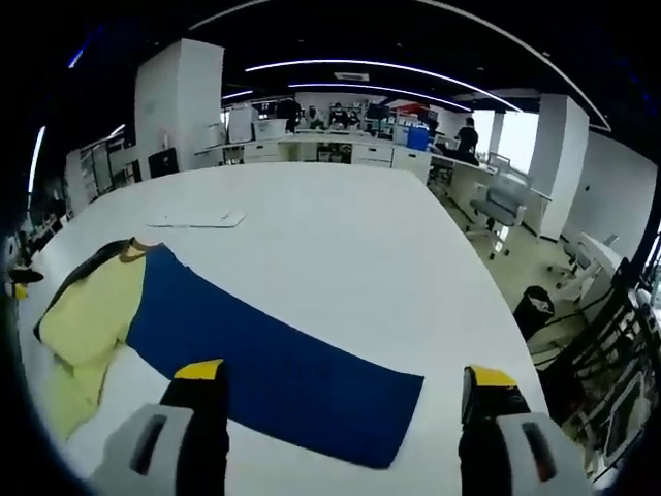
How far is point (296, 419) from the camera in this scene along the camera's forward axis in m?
0.130

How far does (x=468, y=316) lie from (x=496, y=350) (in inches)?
2.18

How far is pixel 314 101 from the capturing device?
16.747ft

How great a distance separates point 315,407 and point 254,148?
2.409m

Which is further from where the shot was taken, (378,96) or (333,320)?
(378,96)

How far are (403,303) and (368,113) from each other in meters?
6.027

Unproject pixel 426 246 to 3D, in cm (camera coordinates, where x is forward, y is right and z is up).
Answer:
(34.1, 13.9, 3.0)

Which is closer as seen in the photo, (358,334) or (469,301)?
(358,334)

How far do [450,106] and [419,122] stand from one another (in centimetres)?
242.4

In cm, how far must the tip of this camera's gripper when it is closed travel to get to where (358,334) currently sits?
7.4

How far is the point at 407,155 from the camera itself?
75.56 inches

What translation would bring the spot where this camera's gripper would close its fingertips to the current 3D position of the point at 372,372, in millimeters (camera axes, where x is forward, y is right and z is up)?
(40, 15, -36)

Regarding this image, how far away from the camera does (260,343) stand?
18.3cm

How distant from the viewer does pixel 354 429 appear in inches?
4.97

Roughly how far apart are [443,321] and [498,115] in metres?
6.669

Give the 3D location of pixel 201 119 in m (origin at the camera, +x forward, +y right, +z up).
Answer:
(1.992, -1.883, 1.956)

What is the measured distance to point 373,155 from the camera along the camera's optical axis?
6.447ft

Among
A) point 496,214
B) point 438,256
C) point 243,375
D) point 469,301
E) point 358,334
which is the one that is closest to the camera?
point 243,375

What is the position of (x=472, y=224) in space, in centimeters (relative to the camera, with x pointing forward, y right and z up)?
(232.9, 162.2, 49.2)

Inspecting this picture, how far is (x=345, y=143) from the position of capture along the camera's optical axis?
1.939 meters

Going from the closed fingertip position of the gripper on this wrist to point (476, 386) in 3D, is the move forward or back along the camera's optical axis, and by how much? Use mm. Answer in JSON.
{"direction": "back", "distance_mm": 54}

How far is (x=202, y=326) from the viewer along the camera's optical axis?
0.188m

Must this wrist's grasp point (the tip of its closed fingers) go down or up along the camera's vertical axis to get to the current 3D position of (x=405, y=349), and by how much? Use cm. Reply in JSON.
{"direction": "down", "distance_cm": 2.5}

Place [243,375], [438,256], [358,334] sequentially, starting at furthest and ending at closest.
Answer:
[438,256], [358,334], [243,375]

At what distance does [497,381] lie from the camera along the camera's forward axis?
0.071 meters

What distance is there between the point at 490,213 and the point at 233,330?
87.90 inches

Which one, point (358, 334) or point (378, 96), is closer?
point (358, 334)
